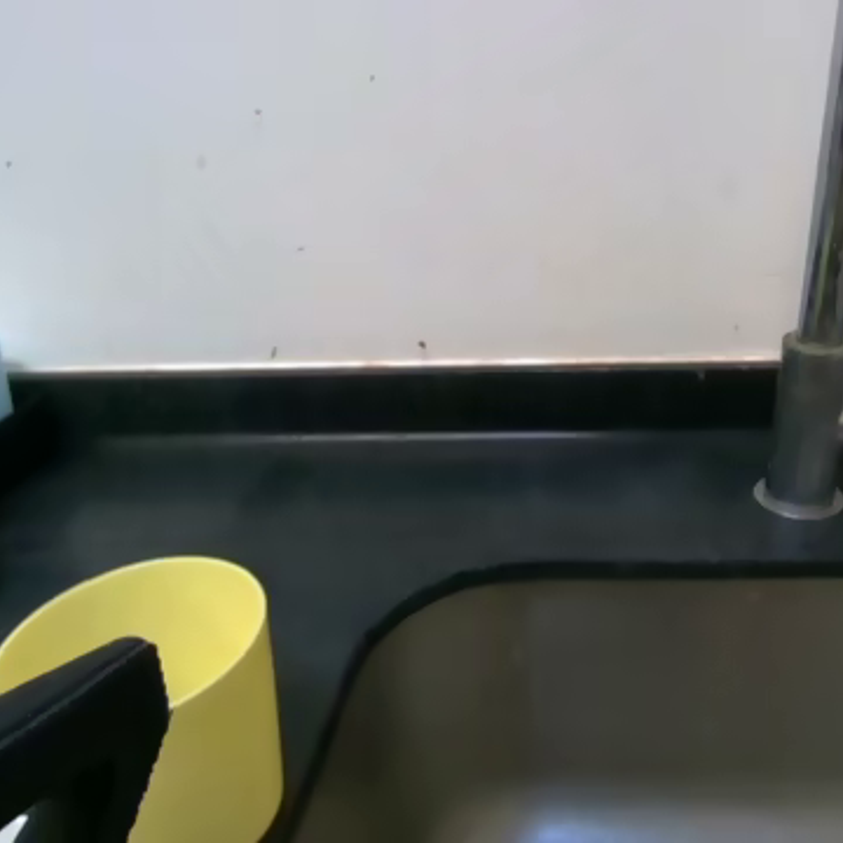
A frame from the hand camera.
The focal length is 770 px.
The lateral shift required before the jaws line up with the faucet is 5.7 inches right.
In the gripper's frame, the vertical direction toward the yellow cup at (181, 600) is down.
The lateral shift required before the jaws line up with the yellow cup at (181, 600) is 5.0 inches left.
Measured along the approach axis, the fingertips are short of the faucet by 11.2 inches.
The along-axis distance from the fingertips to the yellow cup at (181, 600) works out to 5.3 inches.
